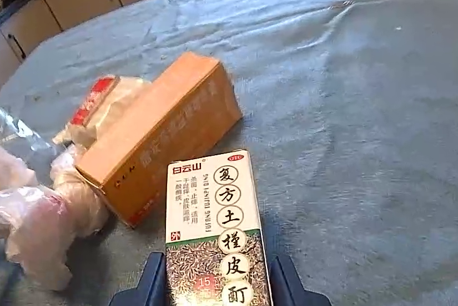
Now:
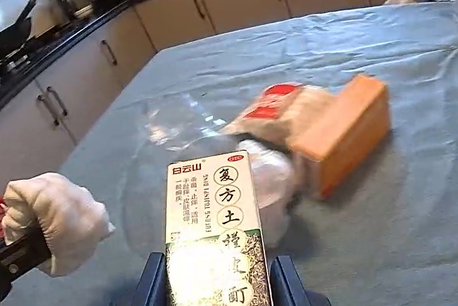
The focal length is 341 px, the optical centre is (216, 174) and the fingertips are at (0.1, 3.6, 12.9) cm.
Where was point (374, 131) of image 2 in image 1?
[209, 124]
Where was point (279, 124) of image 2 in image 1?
[87, 131]
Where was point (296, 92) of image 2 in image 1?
[109, 87]
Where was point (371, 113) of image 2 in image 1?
[196, 103]
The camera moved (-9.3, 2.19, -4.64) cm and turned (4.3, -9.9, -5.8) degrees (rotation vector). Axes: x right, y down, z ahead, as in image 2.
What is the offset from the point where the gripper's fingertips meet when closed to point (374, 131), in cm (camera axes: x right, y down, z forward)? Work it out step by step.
In image 1: (209, 124)
Lens distortion: too large to triangulate
Depth ≈ 24.7 cm
Right of the camera ≈ 12.5 cm
Down from the camera ≈ -3.4 cm
From the fingertips = (right, down, depth) - fingertips = (12.5, -3.4, 24.7) - (0.1, 3.6, 12.9) = (12.4, -7.0, 11.8) cm
Between the fingers? no
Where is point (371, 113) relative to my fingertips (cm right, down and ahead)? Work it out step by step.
In image 1: (196, 103)
Lens distortion: too large to triangulate
Depth ≈ 23.4 cm
Right of the camera ≈ 11.6 cm
Down from the camera ≈ -4.6 cm
From the fingertips = (right, down, depth) - fingertips = (11.6, -4.6, 23.4) - (0.1, 3.6, 12.9) = (11.5, -8.2, 10.5) cm
Between the fingers? no
